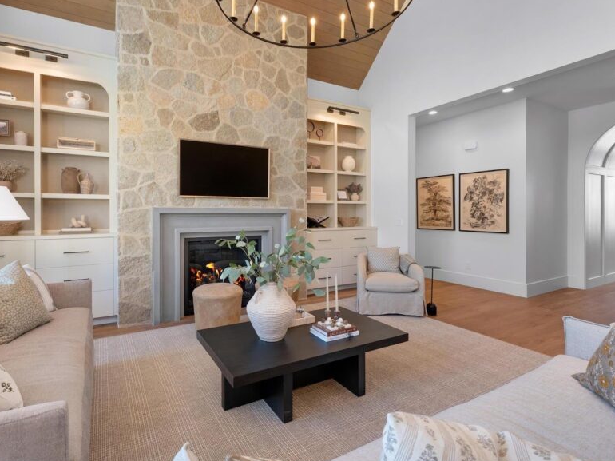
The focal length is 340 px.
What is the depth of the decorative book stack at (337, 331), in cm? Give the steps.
Edge pixels: (311, 334), (353, 325)
Real size ≈ 27.4 cm
Size in pixels = √((353 - 311)² + (334 - 325)²) = 43 px
Distance from the camera = focal length · real size / size in pixels = 340 · 27.4 / 43 = 216.7 cm
